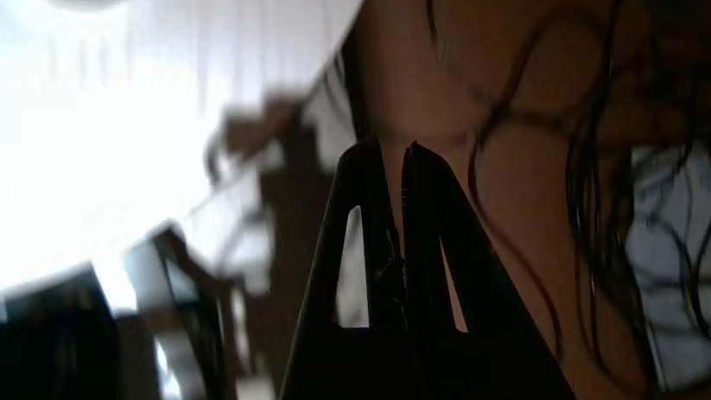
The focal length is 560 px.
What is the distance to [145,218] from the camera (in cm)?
30.1

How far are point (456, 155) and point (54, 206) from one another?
45.3 centimetres

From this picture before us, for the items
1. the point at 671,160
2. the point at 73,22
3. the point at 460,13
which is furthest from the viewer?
the point at 671,160

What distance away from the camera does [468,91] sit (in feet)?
2.097

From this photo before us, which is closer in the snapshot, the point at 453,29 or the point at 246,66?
the point at 246,66

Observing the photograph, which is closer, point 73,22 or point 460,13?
point 73,22

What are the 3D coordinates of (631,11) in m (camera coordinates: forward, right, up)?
(0.672, 0.342, 0.234)

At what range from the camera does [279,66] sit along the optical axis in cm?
31.0

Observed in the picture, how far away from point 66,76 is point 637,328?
0.706 m

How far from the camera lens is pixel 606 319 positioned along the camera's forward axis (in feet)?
2.293

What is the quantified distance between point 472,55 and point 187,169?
432 mm

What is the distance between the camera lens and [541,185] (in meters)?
0.673

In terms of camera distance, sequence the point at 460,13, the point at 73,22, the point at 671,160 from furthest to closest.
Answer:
the point at 671,160 > the point at 460,13 > the point at 73,22

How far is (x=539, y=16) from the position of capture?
647 mm

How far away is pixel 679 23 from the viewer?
687 millimetres

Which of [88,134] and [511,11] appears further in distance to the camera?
[511,11]

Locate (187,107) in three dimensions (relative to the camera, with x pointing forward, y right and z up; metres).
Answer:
(0.305, -0.094, 0.052)

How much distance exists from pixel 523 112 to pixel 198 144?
1.501 feet

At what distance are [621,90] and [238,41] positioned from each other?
1.785 ft

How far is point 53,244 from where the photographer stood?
0.292 m

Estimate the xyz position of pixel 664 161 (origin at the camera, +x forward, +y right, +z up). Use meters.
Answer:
(0.704, 0.397, 0.051)

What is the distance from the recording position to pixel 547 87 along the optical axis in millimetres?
653

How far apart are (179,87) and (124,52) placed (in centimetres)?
3.5
